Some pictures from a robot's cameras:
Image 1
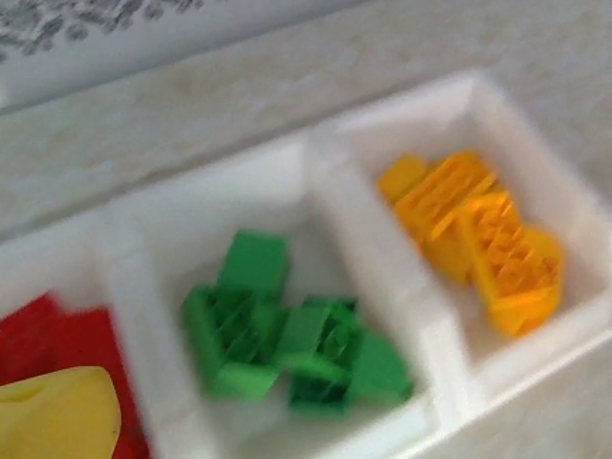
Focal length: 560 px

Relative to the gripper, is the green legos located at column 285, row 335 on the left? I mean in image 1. yes
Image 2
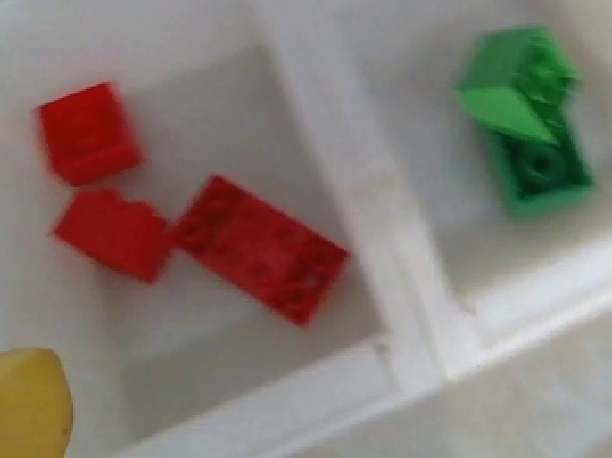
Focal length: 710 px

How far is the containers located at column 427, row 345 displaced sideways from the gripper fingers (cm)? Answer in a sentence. The left-right offset of the containers located at column 427, row 345 with respect to the end effector is 0.8 centimeters to the right.
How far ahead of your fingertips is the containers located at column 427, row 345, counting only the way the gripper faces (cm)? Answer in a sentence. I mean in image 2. The remaining forward travel before the fingers are even with the containers located at column 427, row 345 is 10.1 centimeters.
